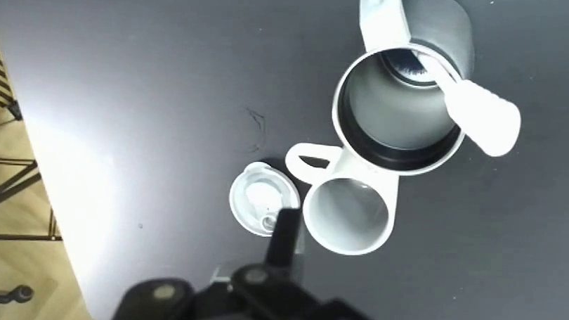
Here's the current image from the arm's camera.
| distance to the surface at (x=444, y=296) minus distance to the surface at (x=407, y=99) (cm) | 13.1 |
| the surface at (x=161, y=236) camera depth (cm) | 72.0 |
| the surface at (x=3, y=153) z-depth (cm) | 174.0 |
| the surface at (x=109, y=271) rearward offset from the surface at (x=334, y=247) (cm) | 29.1 |
| depth to the surface at (x=416, y=272) (cm) | 62.1 |
